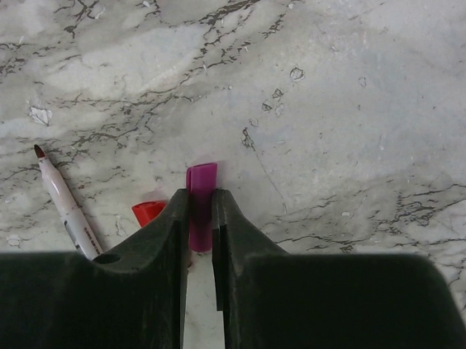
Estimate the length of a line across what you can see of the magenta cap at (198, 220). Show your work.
True span ≈ 4.1 cm
Edges: (196, 251), (202, 164)
Span in the image = √((202 - 196)² + (251 - 164)²) = 87 px
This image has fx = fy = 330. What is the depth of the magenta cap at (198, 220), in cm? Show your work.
Distance = focal length · true span / span in the image = 330 · 4.1 / 87 = 15.6 cm
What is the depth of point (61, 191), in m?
0.154
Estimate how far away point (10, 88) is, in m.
0.153
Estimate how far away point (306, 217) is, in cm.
15.4
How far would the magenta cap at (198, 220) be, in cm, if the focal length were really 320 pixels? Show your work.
Distance = focal length · true span / span in the image = 320 · 4.1 / 87 = 15.1 cm
